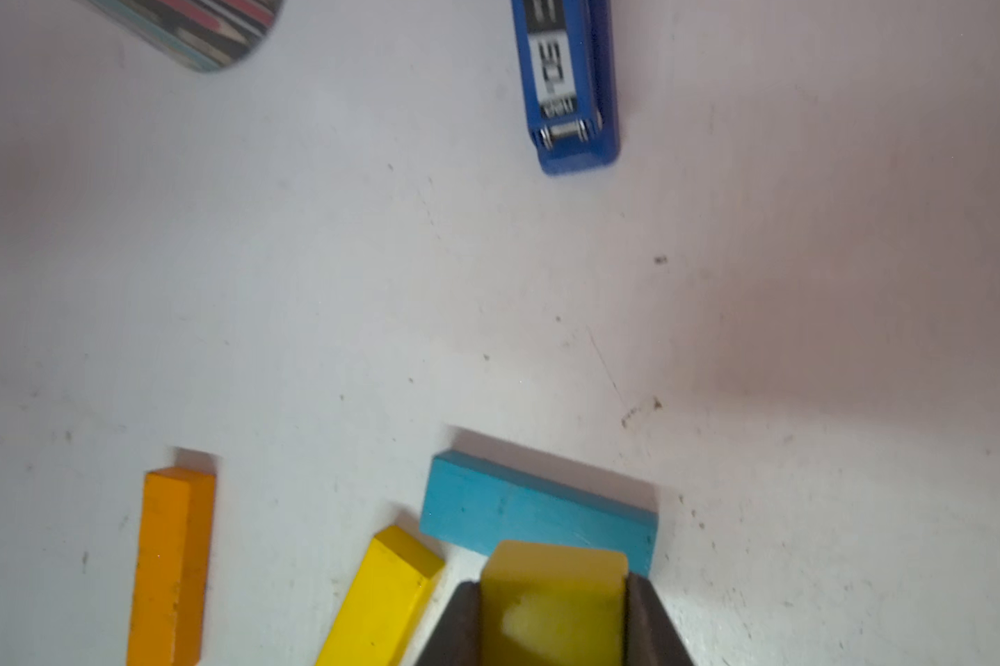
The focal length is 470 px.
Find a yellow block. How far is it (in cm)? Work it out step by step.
Location: (388, 596)
Opposite edges: (331, 630), (398, 662)
Apparent size = sqrt((398 - 331)**2 + (662 - 630)**2) = 74 px
Physical size ~ 3.1 cm
Distance from the camera = focal length * physical size / apparent size = 470 * 3.1 / 74 = 19.7 cm
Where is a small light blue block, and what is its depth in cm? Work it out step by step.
Location: (485, 503)
Opposite edges: (426, 489), (652, 558)
Apparent size = sqrt((652 - 426)**2 + (558 - 489)**2) = 236 px
Physical size ~ 9.0 cm
Distance from the camera = focal length * physical size / apparent size = 470 * 9.0 / 236 = 17.9 cm
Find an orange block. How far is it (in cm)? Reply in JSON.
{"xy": [165, 596], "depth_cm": 21.6}
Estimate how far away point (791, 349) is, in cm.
17.3
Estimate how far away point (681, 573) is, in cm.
17.6
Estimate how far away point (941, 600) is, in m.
0.158
